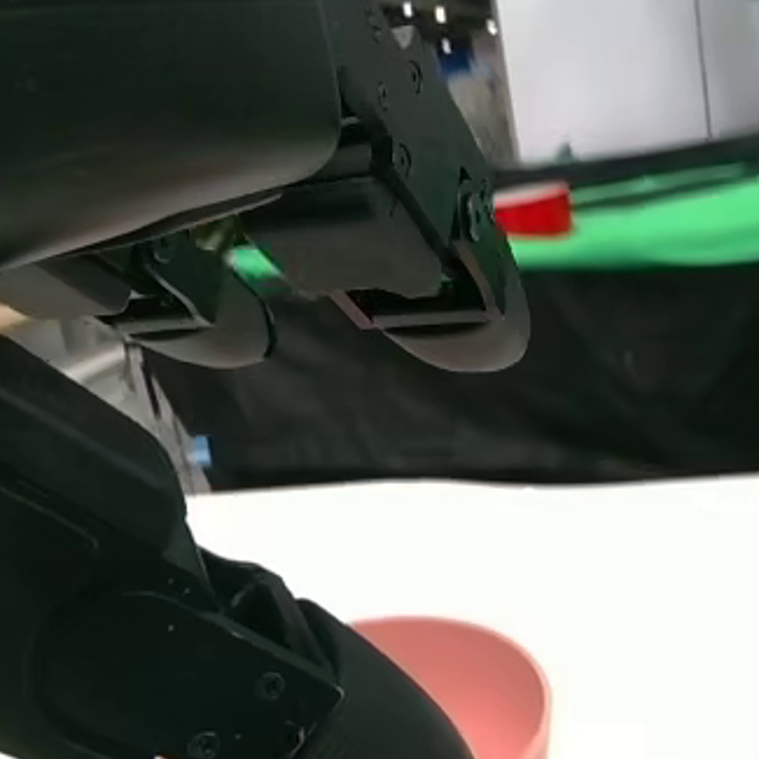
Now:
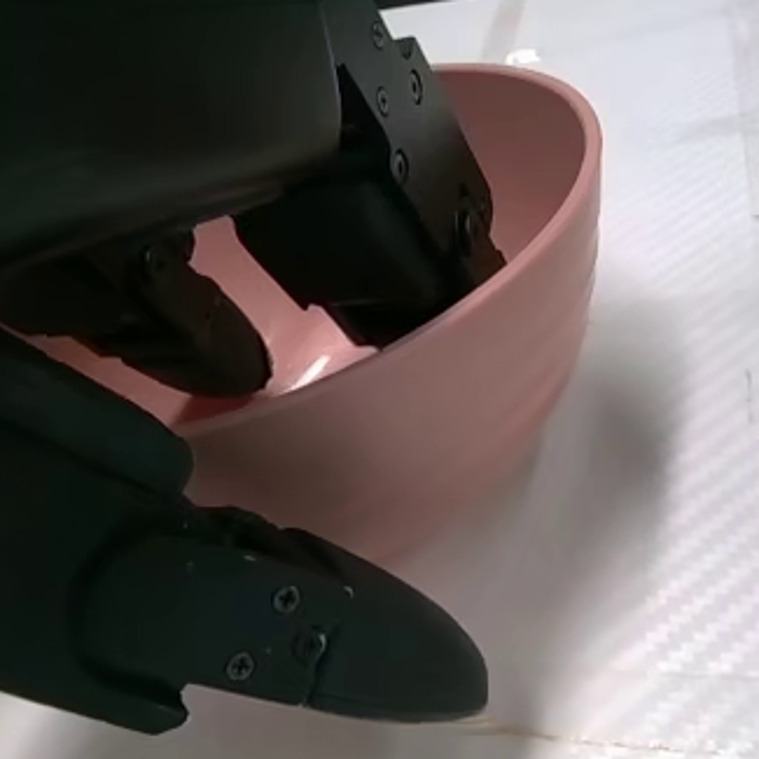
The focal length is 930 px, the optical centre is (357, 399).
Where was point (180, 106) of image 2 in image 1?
on the gripper
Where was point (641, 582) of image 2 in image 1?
out of view
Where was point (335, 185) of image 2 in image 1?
on the gripper
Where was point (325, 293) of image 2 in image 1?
on the gripper
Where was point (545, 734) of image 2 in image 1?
out of view
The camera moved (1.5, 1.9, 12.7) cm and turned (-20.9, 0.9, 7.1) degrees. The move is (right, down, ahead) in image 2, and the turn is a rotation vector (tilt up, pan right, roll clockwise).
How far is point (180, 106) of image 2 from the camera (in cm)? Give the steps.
In image 1: it moves with the camera, so can't triangulate
Depth ≈ 7.3 cm
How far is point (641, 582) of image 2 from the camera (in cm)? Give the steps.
In image 1: out of view, so can't triangulate
Depth ≈ 15.0 cm
